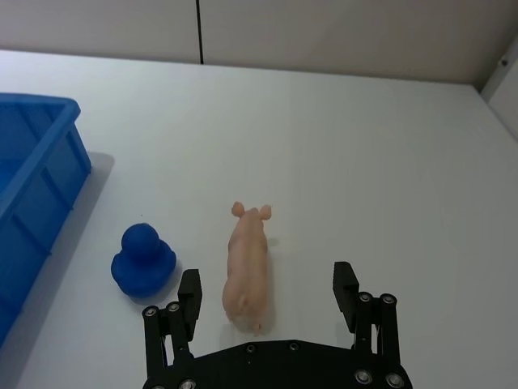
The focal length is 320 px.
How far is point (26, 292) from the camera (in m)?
0.233
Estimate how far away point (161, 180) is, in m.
0.325
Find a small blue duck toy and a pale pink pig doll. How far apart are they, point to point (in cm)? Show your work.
Small blue duck toy: at (143, 261), depth ~ 23.0 cm
Pale pink pig doll: at (248, 268), depth ~ 22.7 cm
Difference in the image plane ~ 7.6 cm
Depth difference = 23.0 - 22.7 = 0.3 cm
Distance = sqrt(difference in the image plane**2 + depth difference**2) = sqrt(7.6**2 + 0.3**2) = 7.6 cm
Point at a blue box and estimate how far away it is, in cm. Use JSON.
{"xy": [32, 186], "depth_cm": 23.2}
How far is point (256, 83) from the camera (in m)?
0.457
